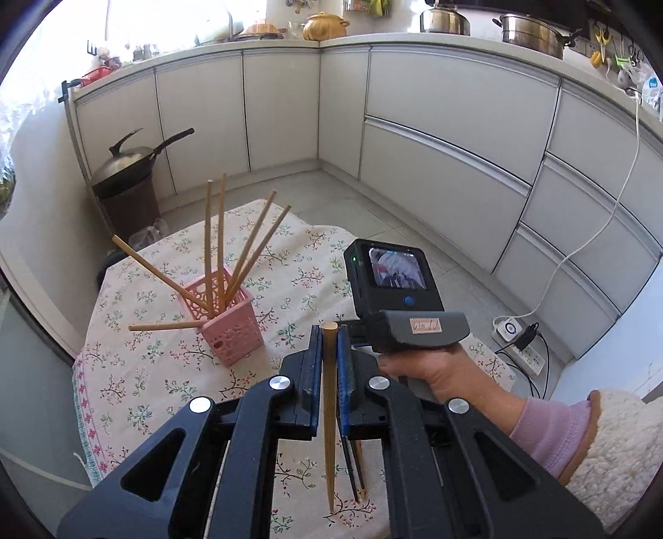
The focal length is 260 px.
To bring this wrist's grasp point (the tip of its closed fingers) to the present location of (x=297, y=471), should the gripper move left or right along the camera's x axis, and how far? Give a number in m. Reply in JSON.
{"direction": "left", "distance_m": 0.038}

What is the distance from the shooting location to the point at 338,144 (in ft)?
3.85

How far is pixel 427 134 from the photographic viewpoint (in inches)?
28.70

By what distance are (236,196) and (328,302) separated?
1022mm

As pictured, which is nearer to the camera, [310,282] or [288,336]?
[288,336]

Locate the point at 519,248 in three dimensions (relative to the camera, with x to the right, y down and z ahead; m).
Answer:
(0.545, -0.066, 0.596)

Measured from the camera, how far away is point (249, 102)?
0.97 m

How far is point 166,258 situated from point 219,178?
2.832 feet

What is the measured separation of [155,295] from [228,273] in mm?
207

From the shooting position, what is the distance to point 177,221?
102.3 cm

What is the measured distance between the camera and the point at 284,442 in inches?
9.53

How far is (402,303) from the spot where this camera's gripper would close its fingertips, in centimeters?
9.4

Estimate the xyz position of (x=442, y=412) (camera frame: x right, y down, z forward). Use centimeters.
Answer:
(3.4, 4.3, 6.4)

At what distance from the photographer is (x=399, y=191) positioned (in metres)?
0.96

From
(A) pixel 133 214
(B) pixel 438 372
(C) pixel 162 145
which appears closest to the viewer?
(B) pixel 438 372

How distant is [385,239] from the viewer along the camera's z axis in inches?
38.33

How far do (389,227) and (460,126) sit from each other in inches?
20.28

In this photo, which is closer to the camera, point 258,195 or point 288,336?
point 288,336

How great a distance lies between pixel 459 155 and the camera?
66.2 cm

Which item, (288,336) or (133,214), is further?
(133,214)

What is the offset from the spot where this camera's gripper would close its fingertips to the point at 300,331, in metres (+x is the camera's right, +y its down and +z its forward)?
(-0.044, 0.050, 0.222)

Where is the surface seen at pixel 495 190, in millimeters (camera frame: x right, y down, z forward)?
(472, -232, 603)

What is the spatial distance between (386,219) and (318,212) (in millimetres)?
297

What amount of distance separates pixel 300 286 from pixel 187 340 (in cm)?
20.3

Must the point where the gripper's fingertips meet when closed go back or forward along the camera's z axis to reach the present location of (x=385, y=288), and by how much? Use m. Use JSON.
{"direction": "forward", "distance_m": 0.078}

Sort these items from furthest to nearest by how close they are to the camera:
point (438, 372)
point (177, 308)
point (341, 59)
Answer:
1. point (341, 59)
2. point (177, 308)
3. point (438, 372)

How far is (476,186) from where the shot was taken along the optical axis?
0.66m
